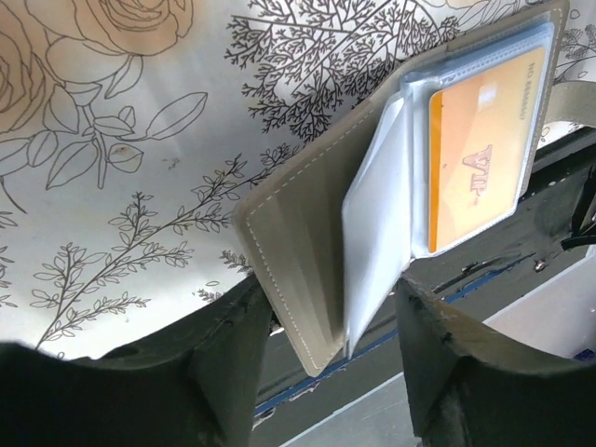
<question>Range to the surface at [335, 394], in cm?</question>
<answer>The surface at [335, 394] sits about 26.3 centimeters away.</answer>
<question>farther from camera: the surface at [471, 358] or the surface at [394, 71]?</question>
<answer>The surface at [394, 71], by depth.</answer>
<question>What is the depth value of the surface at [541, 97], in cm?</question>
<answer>Somewhere near 15.7 centimeters.</answer>
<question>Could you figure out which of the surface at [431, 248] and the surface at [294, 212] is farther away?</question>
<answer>The surface at [431, 248] is more distant.</answer>
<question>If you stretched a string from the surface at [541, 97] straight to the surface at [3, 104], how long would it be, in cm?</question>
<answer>I get 18.1 centimeters.</answer>
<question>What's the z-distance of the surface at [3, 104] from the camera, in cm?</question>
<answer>10.1 centimeters.</answer>
